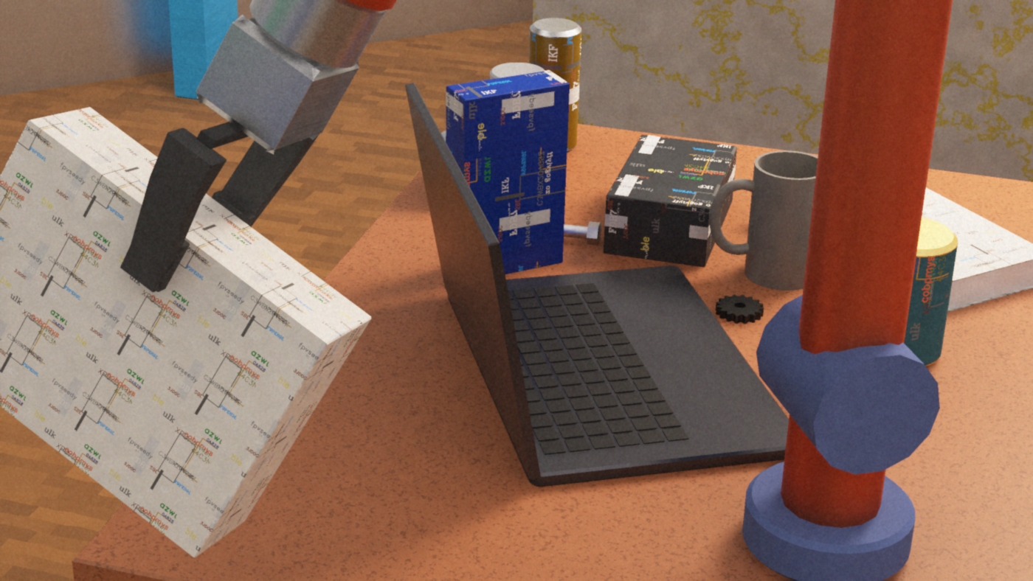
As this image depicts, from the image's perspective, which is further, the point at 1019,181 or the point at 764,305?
the point at 1019,181

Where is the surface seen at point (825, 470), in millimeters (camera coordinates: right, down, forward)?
(203, 118, 1146)

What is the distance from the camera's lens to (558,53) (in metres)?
1.770

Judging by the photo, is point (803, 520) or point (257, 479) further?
point (803, 520)

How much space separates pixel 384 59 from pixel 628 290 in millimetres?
2903

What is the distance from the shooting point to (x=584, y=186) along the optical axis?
1751mm

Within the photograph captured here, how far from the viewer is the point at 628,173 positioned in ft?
5.355

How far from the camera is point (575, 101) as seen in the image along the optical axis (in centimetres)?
180.7

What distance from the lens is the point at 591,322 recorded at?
4.803ft

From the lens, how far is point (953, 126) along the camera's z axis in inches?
81.64

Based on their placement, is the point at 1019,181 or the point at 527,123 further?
the point at 1019,181

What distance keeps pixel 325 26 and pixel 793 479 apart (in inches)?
18.63

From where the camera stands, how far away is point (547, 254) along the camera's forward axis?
1582mm

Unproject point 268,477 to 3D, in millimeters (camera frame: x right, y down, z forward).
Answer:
(-146, 110, 1028)

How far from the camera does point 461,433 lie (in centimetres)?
132.5

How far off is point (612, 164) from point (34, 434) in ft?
4.296

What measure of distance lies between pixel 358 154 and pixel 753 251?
2308 millimetres

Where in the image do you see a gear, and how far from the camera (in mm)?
[739, 309], 1503 mm
